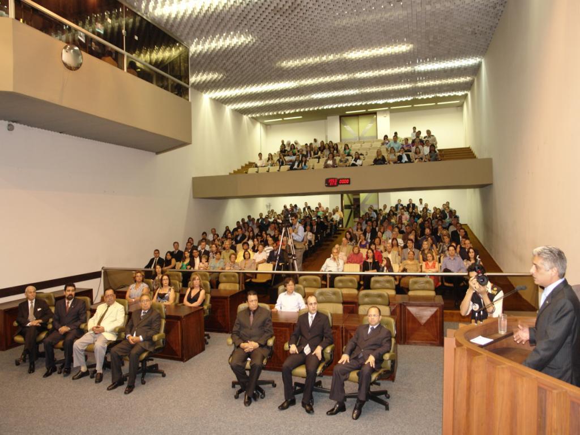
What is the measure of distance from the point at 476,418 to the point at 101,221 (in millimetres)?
9418

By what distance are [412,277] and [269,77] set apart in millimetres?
8361

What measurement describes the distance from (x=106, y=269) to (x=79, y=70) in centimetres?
462

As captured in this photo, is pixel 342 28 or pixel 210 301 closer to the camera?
pixel 210 301

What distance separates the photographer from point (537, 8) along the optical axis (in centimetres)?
666

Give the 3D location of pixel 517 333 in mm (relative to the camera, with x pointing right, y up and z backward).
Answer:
(1490, -763, -2756)

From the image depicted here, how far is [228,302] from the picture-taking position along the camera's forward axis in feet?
24.7

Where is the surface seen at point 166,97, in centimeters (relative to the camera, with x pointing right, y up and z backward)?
(-285, 277, -972)

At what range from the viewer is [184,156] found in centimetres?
1377

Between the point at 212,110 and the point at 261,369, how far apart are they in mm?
12297

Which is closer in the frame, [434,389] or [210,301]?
[434,389]

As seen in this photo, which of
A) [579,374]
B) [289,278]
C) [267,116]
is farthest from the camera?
[267,116]

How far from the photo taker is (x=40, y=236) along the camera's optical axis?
8.48 metres

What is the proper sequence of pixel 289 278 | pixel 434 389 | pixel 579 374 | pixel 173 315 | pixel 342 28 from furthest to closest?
pixel 342 28, pixel 289 278, pixel 173 315, pixel 434 389, pixel 579 374

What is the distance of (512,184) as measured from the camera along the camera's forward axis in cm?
901

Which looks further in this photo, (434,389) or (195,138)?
(195,138)

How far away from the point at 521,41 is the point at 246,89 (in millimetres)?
9064

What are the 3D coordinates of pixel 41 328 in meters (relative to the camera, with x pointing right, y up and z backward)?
(-3.90, -1.73, -6.59)

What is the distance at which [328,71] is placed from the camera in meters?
13.0

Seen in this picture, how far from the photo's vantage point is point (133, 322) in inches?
229

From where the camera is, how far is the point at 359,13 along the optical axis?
30.8ft

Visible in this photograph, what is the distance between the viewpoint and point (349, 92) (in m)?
15.5

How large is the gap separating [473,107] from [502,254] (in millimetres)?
7080
